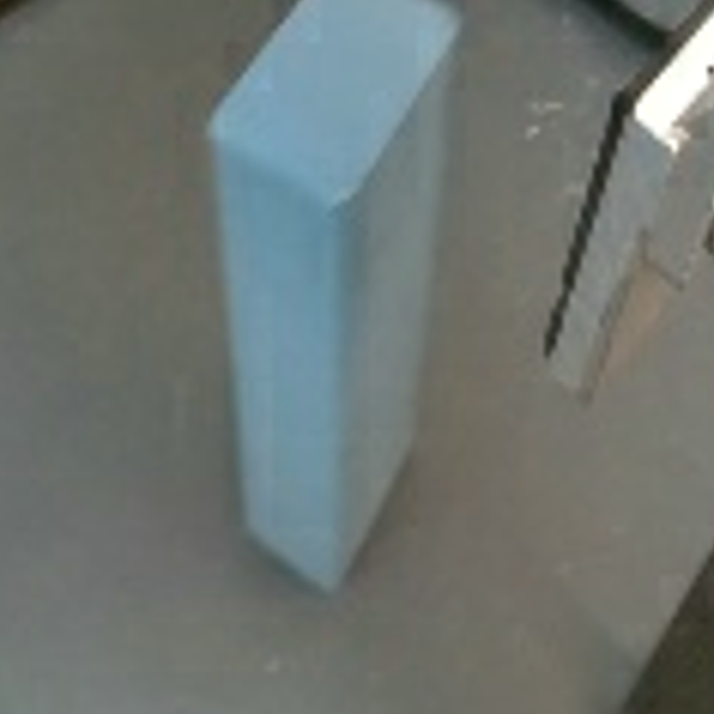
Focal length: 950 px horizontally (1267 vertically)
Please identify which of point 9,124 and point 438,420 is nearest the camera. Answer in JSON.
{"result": "point 438,420"}

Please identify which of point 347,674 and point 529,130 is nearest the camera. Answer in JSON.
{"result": "point 347,674"}

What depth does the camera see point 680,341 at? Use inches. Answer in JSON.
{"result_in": 10.3}

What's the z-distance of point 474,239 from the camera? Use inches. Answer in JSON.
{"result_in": 10.8}

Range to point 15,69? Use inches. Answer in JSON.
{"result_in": 11.8}

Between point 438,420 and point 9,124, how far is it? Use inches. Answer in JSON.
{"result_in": 6.0}

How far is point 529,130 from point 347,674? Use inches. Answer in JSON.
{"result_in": 5.7}

